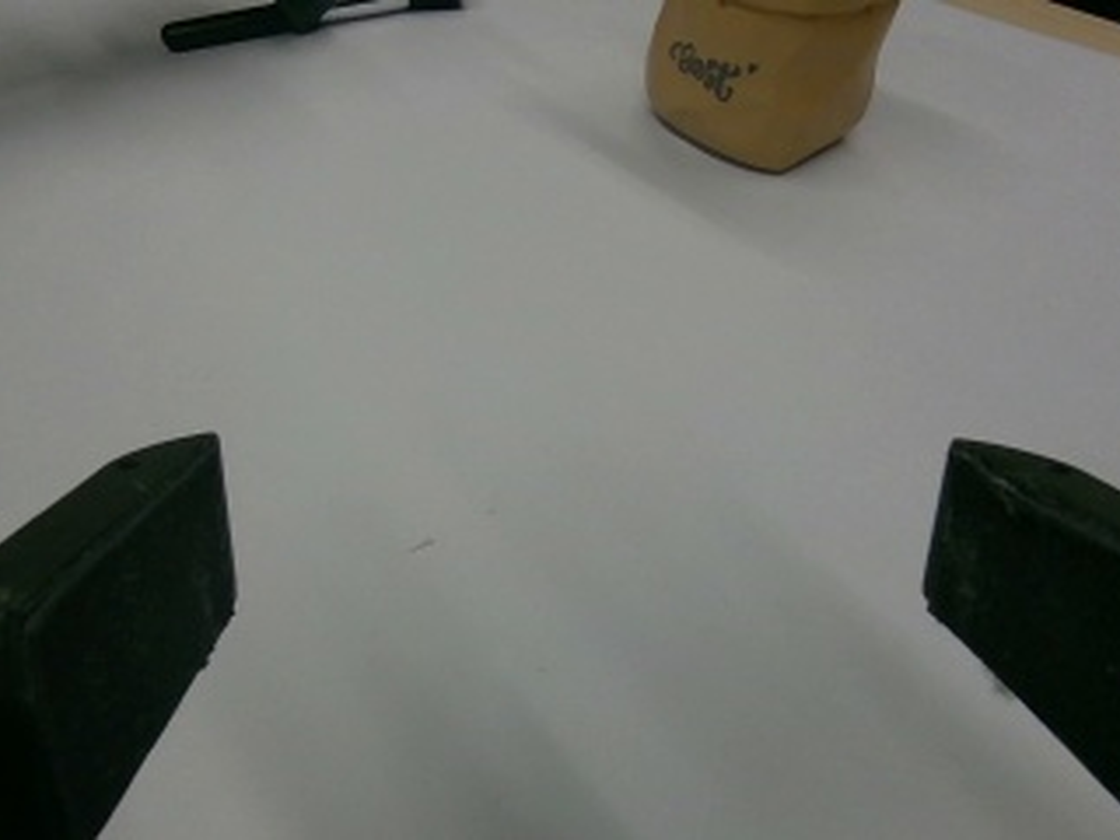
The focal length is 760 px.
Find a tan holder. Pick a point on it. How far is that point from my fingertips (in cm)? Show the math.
Where the fingertips would meet: at (572, 477), depth: about 11.2 cm
Tan holder: at (775, 82), depth: about 25.5 cm
Ahead = object depth - fingertip depth = 25.5 - 11.2 = 14.3 cm
Right of the fingertips: about 8.0 cm
Down from the fingertips: about -12.3 cm
Total distance = sqrt(ahead^2 + right^2 + down^2) = sqrt(14.3^2 + 8.0^2 + (-12.3)^2) = 20.5 cm
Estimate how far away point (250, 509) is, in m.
0.190
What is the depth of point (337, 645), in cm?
16.6
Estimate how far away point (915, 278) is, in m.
0.243
